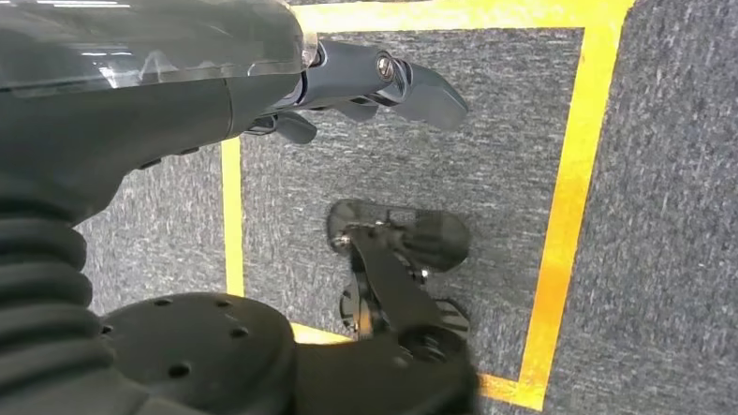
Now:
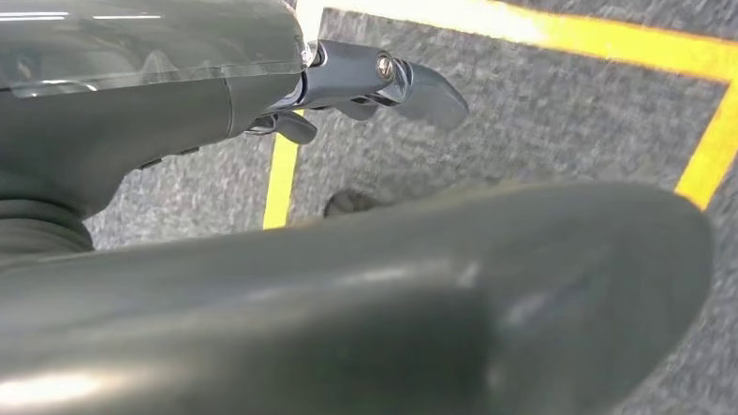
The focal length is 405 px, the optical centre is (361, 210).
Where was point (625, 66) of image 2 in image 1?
[490, 33]
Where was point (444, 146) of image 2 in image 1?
[357, 137]
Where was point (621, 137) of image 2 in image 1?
[504, 97]
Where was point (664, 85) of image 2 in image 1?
[528, 43]
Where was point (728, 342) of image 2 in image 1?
[659, 284]
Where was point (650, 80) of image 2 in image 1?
[515, 41]
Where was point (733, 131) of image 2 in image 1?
[600, 73]
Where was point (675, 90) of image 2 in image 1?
[538, 45]
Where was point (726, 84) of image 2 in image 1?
[580, 32]
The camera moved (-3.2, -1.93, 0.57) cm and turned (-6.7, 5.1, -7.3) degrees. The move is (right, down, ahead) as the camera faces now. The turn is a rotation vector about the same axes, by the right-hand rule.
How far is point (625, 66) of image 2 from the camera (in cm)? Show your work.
Same point in image 1: (490, 33)
Lens distortion: small
Corrected for the turn = (490, 33) rotated by (6.7, -5.1, 7.3) degrees = (482, -4)
Parallax in x = 482 - 625 = -143 px
Pixels from centre = 482 - 361 = 121 px
Depth = (focal length · move right - pixels from centre · move ahead) / parallax = (405 · (-3.2) - 121 · 0.57) / (-143) = (-1296 - 68.97) / (-143) = -1364.97 / (-143) = 9.5 cm
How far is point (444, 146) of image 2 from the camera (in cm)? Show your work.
Same point in image 1: (357, 137)
Lens distortion: small
Corrected for the turn = (357, 137) rotated by (6.7, -5.1, 7.3) degrees = (333, 84)
Parallax in x = 333 - 444 = -111 px
Pixels from centre = 333 - 361 = -28 px
Depth = (focal length · move right - pixels from centre · move ahead) / parallax = (405 · (-3.2) - (-28) · 0.57) / (-111) = (-1296 - (-15.96)) / (-111) = -1280.04 / (-111) = 11.5 cm
